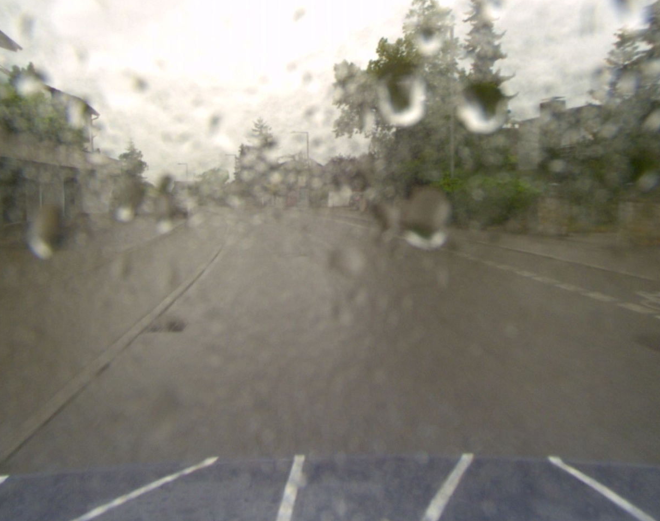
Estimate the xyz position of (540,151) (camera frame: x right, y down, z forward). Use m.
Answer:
(11.99, -6.36, 28.70)

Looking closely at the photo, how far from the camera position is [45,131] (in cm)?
1559

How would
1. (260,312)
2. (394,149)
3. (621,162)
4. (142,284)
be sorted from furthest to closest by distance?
(394,149) → (621,162) → (142,284) → (260,312)

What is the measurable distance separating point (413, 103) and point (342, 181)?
23874 millimetres

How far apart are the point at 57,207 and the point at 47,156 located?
7766mm

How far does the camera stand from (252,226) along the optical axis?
2720 cm

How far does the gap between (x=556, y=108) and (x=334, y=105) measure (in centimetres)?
1182

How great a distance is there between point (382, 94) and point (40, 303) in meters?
18.5

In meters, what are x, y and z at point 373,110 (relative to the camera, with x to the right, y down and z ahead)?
(2.03, -7.10, 23.01)

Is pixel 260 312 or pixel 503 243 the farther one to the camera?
pixel 503 243

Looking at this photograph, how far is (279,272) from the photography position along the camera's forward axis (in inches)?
442

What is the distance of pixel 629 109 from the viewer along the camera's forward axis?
69.0ft

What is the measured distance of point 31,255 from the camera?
12.6 meters

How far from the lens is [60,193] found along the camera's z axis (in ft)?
78.4

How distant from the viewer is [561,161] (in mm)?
25590

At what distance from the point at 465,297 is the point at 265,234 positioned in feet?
48.4

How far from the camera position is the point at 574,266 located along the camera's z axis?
34.2 ft

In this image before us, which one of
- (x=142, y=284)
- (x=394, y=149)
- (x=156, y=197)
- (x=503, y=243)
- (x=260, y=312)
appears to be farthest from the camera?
(x=156, y=197)

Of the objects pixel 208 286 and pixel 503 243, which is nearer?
pixel 208 286

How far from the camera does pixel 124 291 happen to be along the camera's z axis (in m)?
8.93

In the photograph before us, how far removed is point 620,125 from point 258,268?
1739 centimetres

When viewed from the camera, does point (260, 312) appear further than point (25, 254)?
No

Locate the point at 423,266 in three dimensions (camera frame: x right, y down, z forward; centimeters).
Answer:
(204, 9, 1128)
